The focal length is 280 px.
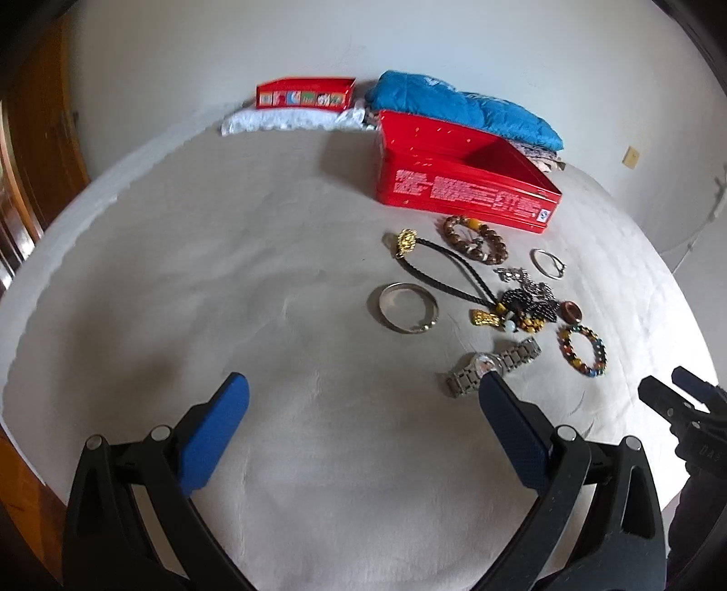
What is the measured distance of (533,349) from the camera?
19.6 cm

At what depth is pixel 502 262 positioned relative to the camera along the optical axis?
0.892 feet

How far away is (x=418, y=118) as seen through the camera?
42.1 cm

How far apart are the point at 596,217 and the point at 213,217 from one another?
28.34 inches

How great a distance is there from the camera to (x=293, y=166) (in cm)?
37.0

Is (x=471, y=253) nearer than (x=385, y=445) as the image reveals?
No

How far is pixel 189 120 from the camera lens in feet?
1.969

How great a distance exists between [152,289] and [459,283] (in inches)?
11.56

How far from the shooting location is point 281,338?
0.198m

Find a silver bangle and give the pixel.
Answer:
[408, 308]

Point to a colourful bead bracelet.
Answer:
[583,350]

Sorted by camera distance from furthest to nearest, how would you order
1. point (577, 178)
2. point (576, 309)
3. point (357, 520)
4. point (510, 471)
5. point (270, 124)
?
point (577, 178)
point (270, 124)
point (576, 309)
point (510, 471)
point (357, 520)

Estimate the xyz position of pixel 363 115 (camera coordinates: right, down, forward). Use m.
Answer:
(-0.004, -0.401, 0.515)

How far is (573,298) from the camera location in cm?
26.2

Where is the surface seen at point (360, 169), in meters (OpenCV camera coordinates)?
(-0.007, -0.190, 0.379)

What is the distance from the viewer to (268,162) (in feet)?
1.233

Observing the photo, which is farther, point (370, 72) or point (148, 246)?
point (370, 72)

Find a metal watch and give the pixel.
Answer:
[491, 366]

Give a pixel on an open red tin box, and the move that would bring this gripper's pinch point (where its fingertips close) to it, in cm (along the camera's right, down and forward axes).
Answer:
(464, 182), offset (11.5, -17.0, 16.0)

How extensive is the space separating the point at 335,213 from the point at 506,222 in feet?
0.735

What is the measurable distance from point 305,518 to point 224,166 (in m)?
0.457
